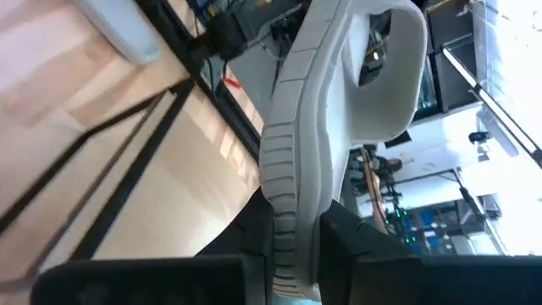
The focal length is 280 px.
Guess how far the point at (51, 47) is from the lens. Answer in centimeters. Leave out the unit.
34.0
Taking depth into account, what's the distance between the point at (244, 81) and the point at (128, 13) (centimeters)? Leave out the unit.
260.9
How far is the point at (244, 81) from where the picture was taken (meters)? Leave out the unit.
2.995
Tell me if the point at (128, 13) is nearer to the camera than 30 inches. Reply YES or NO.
YES
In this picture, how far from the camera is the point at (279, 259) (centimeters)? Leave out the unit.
8.5
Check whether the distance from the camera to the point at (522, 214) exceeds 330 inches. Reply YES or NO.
NO
